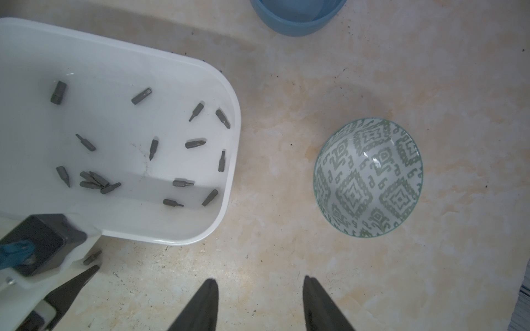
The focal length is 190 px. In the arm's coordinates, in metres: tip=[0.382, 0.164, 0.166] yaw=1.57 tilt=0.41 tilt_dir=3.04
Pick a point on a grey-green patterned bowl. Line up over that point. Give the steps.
Grey-green patterned bowl: at (368, 164)
Going straight down, the gripper lands at: (257, 206)
Gap right in the picture ≈ 0.142 m
Gap up in the picture ≈ 0.053 m
Picture right, in the arm's axes = (cos(yaw), sin(yaw)) = (cos(1.57), sin(1.57)) = (0.001, 1.000)
Picture up, in the arm's axes = (-sin(yaw), cos(yaw)) = (-1.000, 0.001)
Move = gap right × picture right + gap up × picture up = 0.142 × (0.001, 1.000) + 0.053 × (-1.000, 0.001) = (-0.053, 0.142) m
Target = tip + move = (0.382, 0.164) + (-0.053, 0.142) = (0.329, 0.306) m
Length of the move = √((-0.053)² + 0.142²) = 0.152 m
Lined up already (within 0.02 m)? 0.152 ≥ 0.02, so no
